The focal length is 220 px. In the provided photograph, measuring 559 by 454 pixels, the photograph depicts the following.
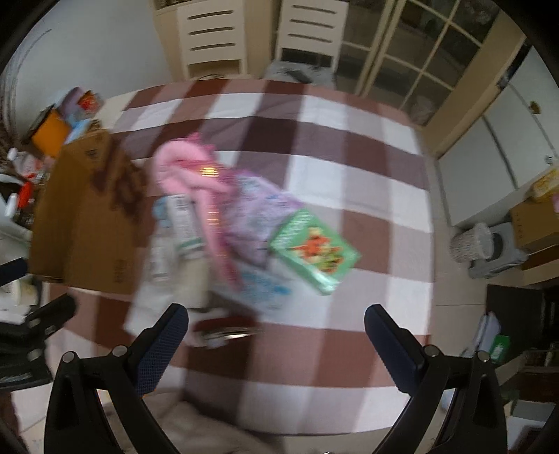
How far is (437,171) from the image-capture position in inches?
48.38

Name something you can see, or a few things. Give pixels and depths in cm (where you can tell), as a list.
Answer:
- cardboard box (83, 217)
- green box (314, 250): 29.4 cm

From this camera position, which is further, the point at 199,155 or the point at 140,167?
the point at 140,167

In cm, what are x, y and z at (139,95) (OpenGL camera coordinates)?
(-42.0, 45.0, -44.7)

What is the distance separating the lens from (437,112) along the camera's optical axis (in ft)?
3.483

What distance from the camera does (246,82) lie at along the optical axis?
448 mm

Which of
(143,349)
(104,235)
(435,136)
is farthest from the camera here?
(435,136)

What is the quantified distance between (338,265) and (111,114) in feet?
2.454

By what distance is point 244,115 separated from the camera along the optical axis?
0.412 metres

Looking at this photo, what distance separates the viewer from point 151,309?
0.278 m

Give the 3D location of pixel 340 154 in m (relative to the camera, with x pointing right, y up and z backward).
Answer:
(0.128, 0.171, -0.390)

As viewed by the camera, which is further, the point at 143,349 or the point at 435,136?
the point at 435,136

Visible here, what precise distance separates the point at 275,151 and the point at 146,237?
0.287 metres

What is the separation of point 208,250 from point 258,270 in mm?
82

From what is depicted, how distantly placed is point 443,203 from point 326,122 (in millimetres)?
1311

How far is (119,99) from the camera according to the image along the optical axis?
0.450 meters

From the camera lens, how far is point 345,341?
0.988 ft

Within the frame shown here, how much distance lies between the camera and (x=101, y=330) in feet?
0.930
